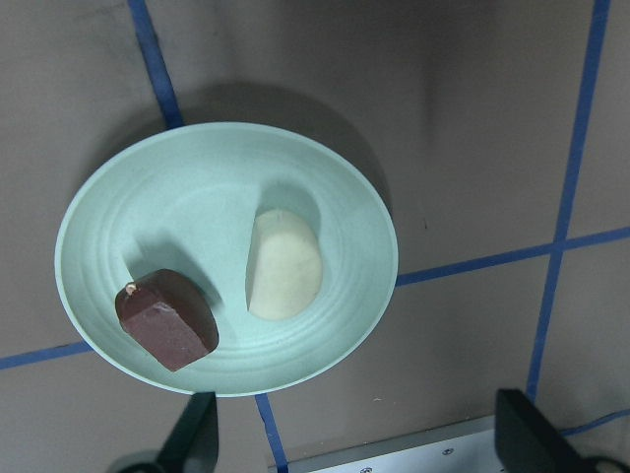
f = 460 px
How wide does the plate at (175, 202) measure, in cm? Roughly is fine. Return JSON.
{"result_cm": 19}
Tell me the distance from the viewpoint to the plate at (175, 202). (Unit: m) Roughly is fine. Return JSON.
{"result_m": 0.26}
